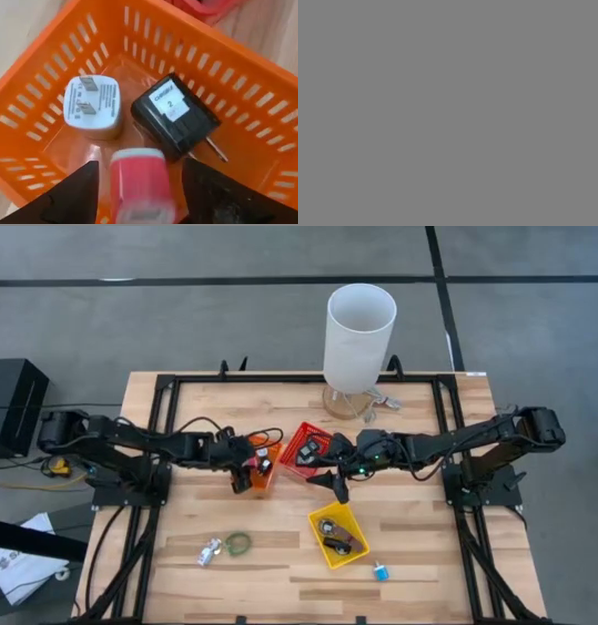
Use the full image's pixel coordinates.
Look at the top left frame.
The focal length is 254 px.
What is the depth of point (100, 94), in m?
0.139
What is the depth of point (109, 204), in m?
0.158
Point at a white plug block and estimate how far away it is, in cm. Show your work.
Pixel: (91, 103)
Opposite edges: (63, 105), (120, 105)
Apparent size = 120 - 63 = 57 px
True size ≈ 3.2 cm
Distance from the camera = focal length × true size / apparent size = 254 × 3.2 / 57 = 14.3 cm
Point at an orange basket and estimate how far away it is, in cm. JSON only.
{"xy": [25, 99], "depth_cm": 13.5}
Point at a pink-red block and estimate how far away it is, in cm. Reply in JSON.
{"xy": [138, 190], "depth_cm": 11.3}
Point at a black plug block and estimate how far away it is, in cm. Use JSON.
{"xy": [173, 119], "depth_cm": 13.4}
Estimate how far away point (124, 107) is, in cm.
17.3
